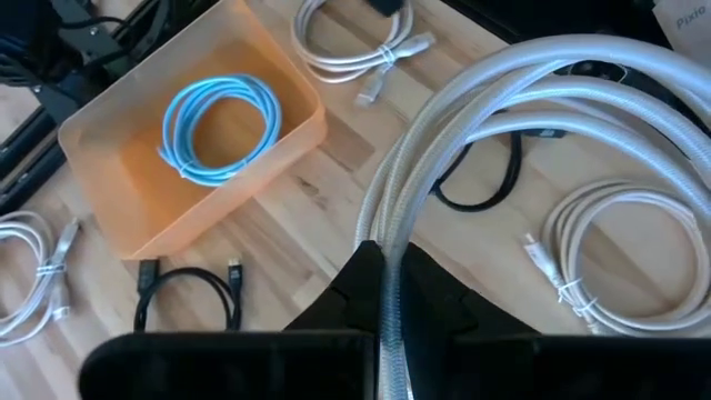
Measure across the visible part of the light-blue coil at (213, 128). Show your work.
Actual span ≈ 14.2 cm
Edge pixels: (168, 163), (268, 86)
Apparent span = √((268 − 168)² + (163 − 86)²) = 126 px
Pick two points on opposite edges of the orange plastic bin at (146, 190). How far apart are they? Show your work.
Actual span ≈ 27.7 cm
Edge pixels: (94, 208), (289, 57)
Apparent span = √((289 − 94)² + (208 − 57)²) = 247 px
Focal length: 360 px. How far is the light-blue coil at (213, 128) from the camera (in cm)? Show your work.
Distance = focal length × actual span / apparent span = 360 × 14.2 / 126 = 40.6 cm
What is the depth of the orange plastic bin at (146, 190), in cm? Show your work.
Distance = focal length × actual span / apparent span = 360 × 27.7 / 247 = 40.4 cm
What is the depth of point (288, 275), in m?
0.381
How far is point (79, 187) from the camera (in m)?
0.457
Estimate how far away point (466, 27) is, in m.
0.409
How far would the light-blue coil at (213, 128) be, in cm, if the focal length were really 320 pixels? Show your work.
Distance = focal length × actual span / apparent span = 320 × 14.2 / 126 = 36.1 cm
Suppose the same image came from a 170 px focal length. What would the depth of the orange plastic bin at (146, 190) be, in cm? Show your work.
Distance = focal length × actual span / apparent span = 170 × 27.7 / 247 = 19.1 cm
